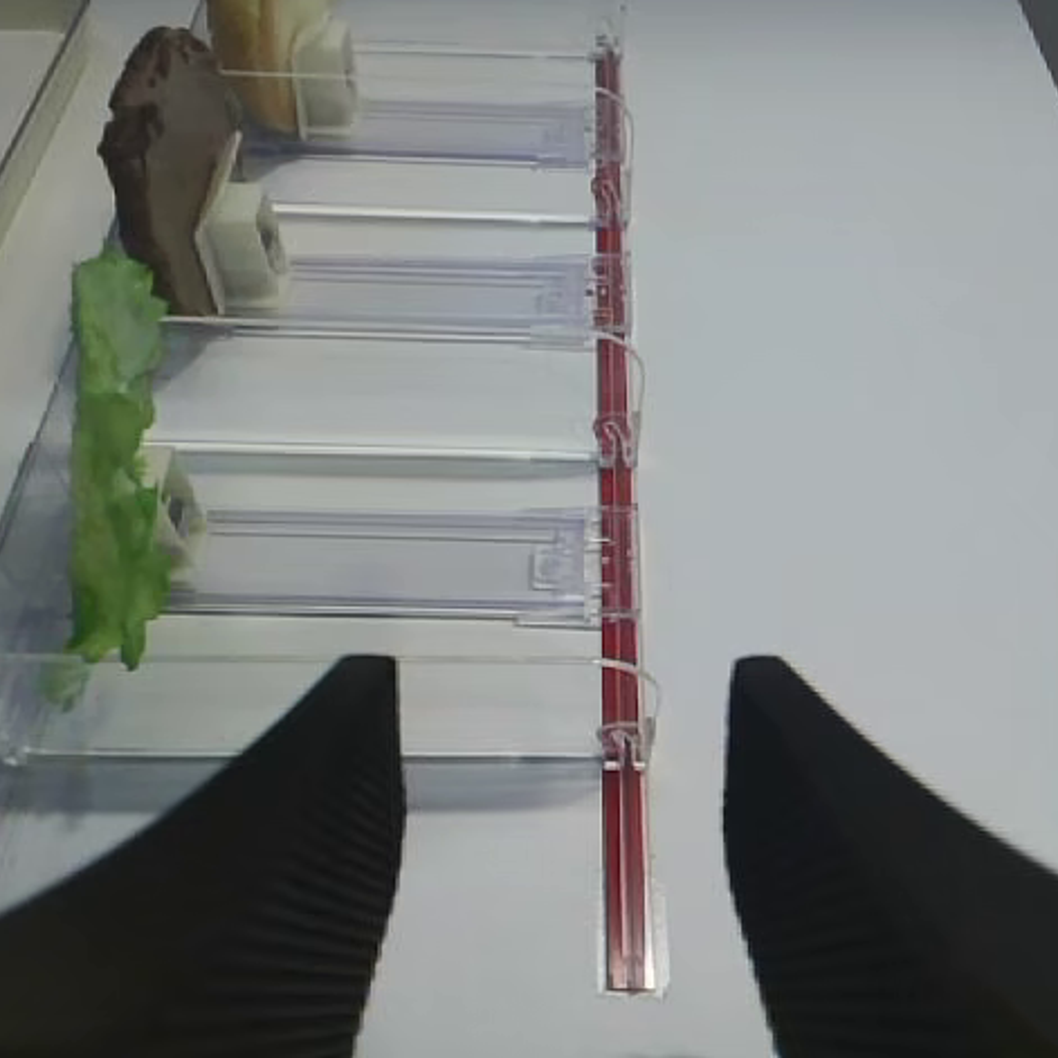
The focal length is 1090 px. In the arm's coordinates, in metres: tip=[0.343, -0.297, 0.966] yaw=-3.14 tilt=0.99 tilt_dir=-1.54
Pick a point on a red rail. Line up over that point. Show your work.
Red rail: at (618, 542)
Where the gripper would land: (590, 1003)
Error right in the image ≈ 0.009 m
Error up in the image ≈ 0.131 m
Image right, in the arm's axes = (cos(yaw), sin(yaw)) = (cos(-3.14), sin(-3.14)) = (-1.000, -0.002)
Image up, in the arm's axes = (-sin(yaw), cos(yaw)) = (0.002, -1.000)
Move = error right · image right + error up · image up = 0.009 · (-1.000, -0.002) + 0.131 · (0.002, -1.000) = (-0.009, -0.131) m
New position = tip + move = (0.343, -0.297) + (-0.009, -0.131) = (0.334, -0.428) m
Length of the move = √((-0.009)² + (-0.131)²) = 0.131 m
Already lined up (within 0.02 m)? 0.131 ≥ 0.02, so no
